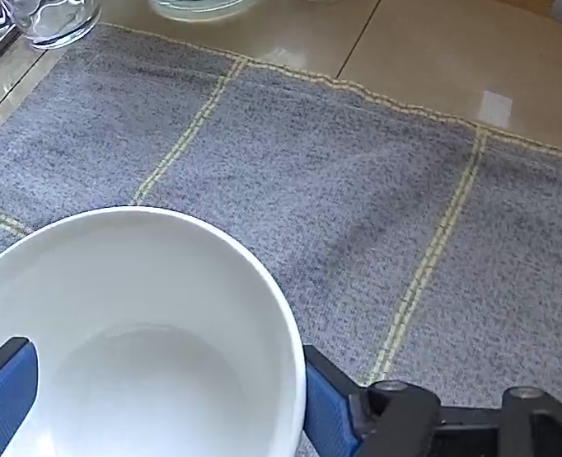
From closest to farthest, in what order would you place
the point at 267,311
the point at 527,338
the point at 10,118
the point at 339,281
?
the point at 267,311
the point at 527,338
the point at 339,281
the point at 10,118

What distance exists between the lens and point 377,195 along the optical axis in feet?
0.953

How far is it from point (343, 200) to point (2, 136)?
21.8 cm

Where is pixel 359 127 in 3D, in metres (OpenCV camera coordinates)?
(0.042, -0.051, 0.313)

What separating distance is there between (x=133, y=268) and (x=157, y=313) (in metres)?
0.014

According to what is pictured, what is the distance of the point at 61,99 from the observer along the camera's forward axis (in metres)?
0.361

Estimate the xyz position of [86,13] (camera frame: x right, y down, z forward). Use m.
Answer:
(-0.131, -0.151, 0.393)

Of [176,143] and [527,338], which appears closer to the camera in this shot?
[527,338]

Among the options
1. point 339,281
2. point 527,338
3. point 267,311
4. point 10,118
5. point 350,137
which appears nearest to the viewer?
point 267,311

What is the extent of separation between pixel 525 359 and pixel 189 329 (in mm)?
157

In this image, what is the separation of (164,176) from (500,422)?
0.839 feet

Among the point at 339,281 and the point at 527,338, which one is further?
the point at 339,281

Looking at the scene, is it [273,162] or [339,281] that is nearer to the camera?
[339,281]

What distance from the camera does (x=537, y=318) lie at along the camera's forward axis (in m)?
0.253

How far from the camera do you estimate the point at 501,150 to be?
29.4 cm

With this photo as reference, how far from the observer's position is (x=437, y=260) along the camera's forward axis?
0.901 feet

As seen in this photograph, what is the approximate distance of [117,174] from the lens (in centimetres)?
32.5

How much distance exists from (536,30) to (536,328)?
0.645ft

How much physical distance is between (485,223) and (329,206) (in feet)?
0.250

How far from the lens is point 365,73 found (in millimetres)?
345

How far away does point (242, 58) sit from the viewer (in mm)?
358

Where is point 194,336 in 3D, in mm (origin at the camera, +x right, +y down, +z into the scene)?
(-23, 29, 160)

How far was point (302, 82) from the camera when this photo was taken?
1.116 ft
